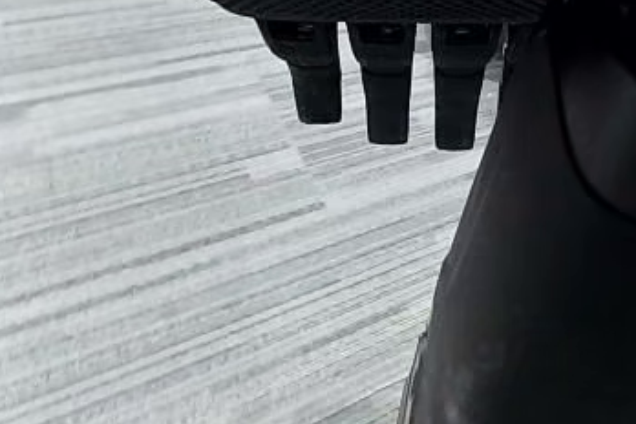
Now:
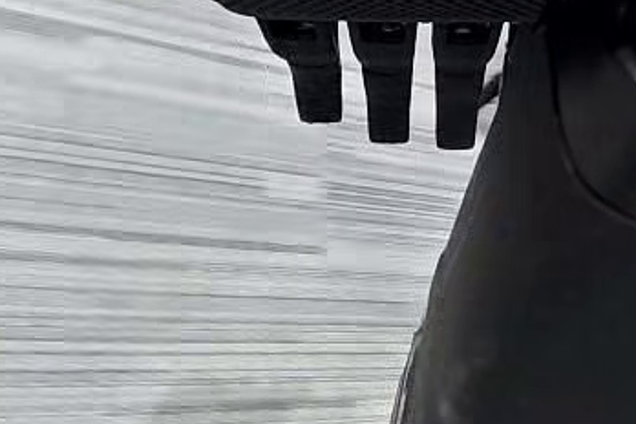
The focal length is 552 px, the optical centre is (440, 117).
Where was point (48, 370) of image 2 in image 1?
[155, 374]
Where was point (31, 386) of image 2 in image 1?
[148, 391]
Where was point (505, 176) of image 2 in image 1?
on the gripper
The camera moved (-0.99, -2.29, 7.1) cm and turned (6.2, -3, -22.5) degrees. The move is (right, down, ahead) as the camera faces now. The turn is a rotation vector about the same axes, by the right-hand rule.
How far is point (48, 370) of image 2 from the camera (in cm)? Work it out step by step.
Match in image 1: (155, 374)
Lens distortion: small
Without the rotation = (155, 374) rotated by (-6.2, 3, 22.5) degrees = (90, 311)
Shift in y = 311 - 370 = -59 px
Pixels from centre = 311 - 117 = 194 px
Depth = (focal length × move down - pixels from centre × move ahead) / shift = (552 × (-2.29) - 194 × 7.1) / (-59) = (-1264.08 - 1377.4) / (-59) = -2641.48 / (-59) = 44.8 cm
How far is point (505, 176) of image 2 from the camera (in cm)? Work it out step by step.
Match in image 1: it moves with the camera, so can't triangulate
Depth by eye ≈ 6.3 cm
